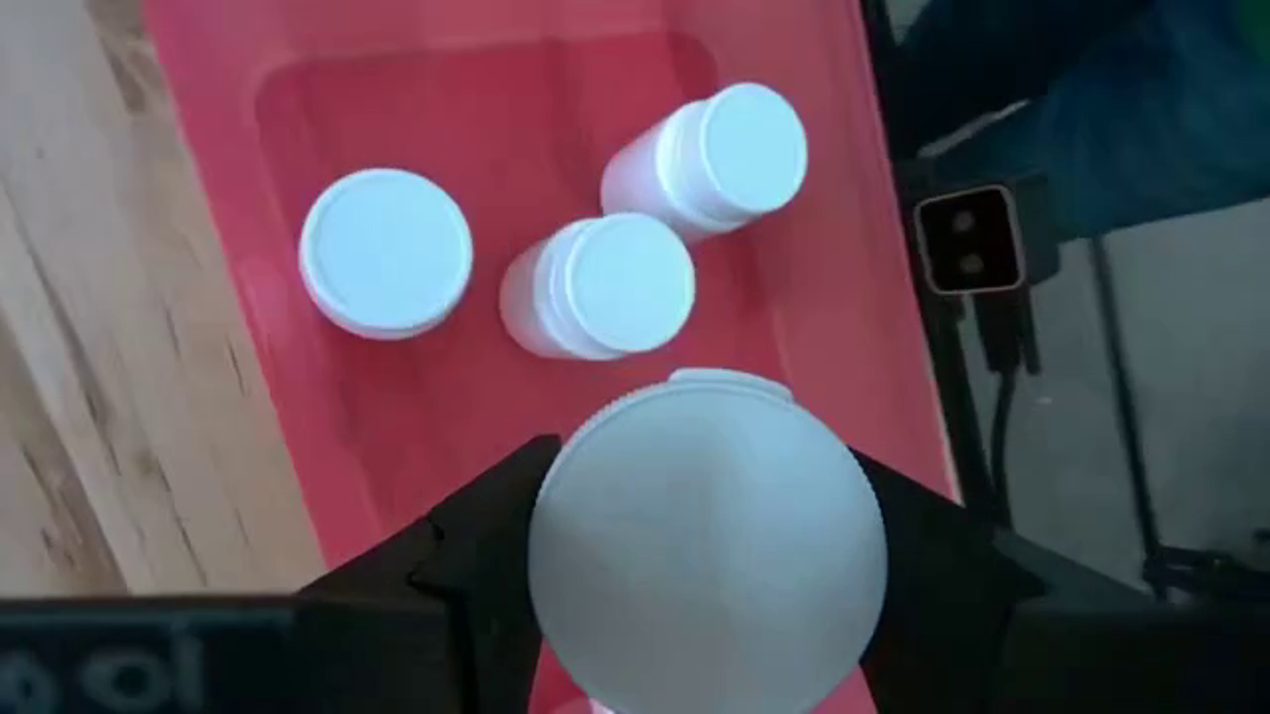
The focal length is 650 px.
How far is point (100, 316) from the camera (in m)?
0.178
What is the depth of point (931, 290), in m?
0.289
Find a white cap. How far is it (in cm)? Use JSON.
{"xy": [385, 238], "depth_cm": 14.2}
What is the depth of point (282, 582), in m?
0.198
